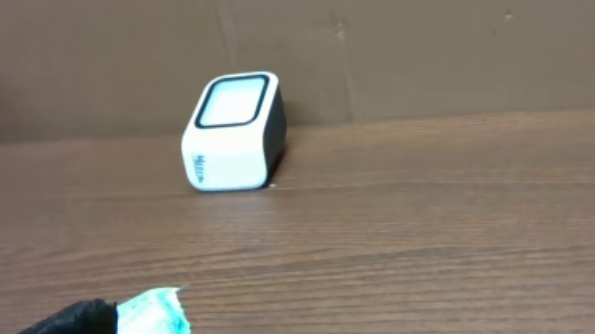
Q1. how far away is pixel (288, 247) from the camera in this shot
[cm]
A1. Around 44.2 cm.

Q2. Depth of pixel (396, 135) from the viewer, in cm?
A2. Around 58.7 cm.

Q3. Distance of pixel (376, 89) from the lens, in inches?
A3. Around 24.4 in.

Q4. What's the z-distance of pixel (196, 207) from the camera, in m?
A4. Around 0.538 m.

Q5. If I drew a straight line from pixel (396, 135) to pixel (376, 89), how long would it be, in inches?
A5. Around 2.7 in.

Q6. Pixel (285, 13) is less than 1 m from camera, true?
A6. Yep.

